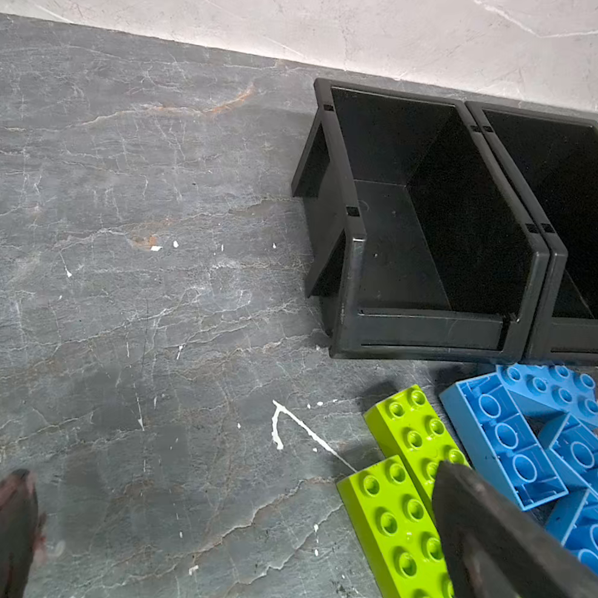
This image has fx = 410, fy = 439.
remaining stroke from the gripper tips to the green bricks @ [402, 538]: 56 millimetres
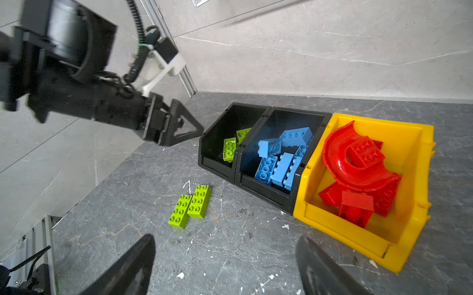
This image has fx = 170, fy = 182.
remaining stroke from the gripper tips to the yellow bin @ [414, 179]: 92 millimetres
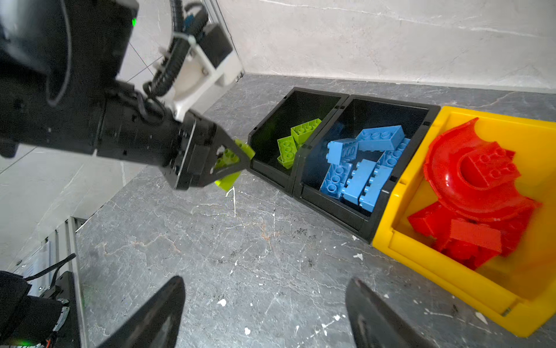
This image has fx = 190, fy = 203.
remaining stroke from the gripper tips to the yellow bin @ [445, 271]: 61 millimetres
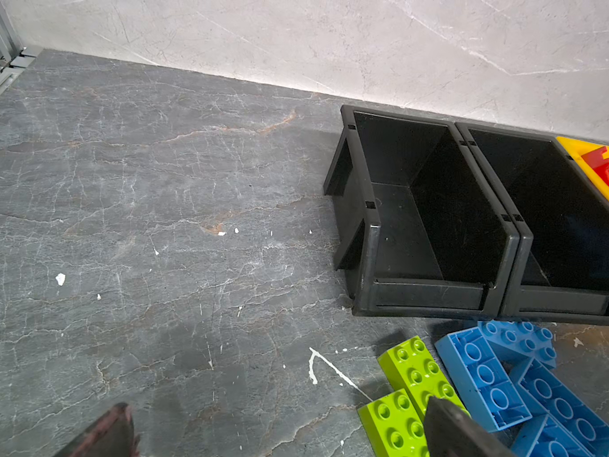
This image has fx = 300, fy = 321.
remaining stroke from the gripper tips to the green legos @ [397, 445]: 57 millimetres
